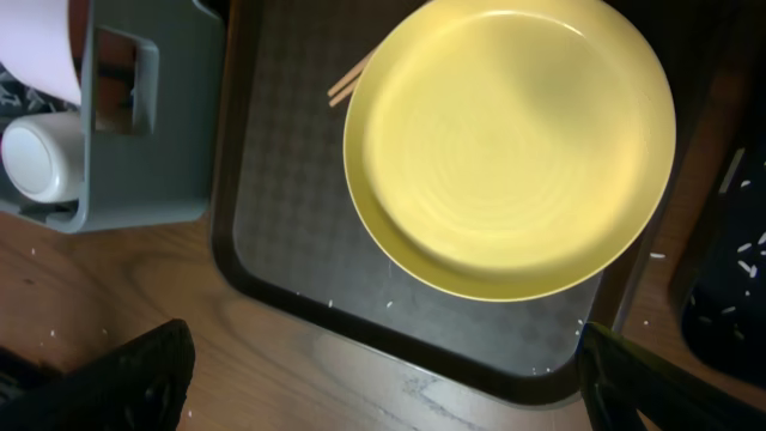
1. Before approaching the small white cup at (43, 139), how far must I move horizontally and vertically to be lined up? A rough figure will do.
Depth aside, aligning with the small white cup at (43, 139) needs a move of 8 in left and 1 in up.
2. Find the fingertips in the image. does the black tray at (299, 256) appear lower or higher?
The black tray at (299, 256) is higher in the image.
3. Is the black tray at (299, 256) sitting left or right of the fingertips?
Relative to the end effector, the black tray at (299, 256) falls on the left.
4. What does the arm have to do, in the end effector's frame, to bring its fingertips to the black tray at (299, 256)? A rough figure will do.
Measured from the fingertips in the gripper's own frame, the black tray at (299, 256) lies 3 in left, 3 in down and 8 in forward.
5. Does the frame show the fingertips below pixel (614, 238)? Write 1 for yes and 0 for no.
1.
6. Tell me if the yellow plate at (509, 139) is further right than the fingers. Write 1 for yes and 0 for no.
1
